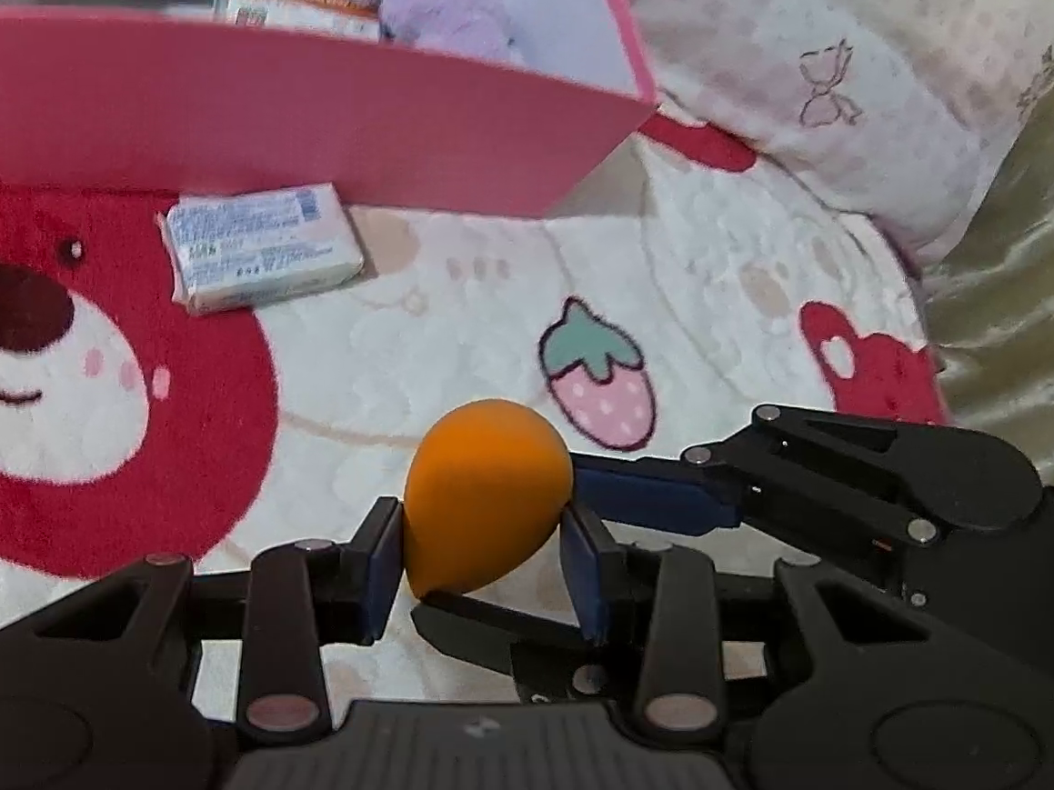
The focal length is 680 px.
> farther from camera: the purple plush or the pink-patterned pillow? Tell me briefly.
The pink-patterned pillow, I'd say.
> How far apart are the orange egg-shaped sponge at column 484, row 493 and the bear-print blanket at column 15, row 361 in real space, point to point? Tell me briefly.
That's roughly 0.199 meters.
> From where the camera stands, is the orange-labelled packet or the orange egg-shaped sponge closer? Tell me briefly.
I'd say the orange egg-shaped sponge.
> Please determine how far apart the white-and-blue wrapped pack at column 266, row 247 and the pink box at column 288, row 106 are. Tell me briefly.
roughly 0.060 meters
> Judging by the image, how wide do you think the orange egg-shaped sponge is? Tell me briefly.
The orange egg-shaped sponge: about 0.038 meters.
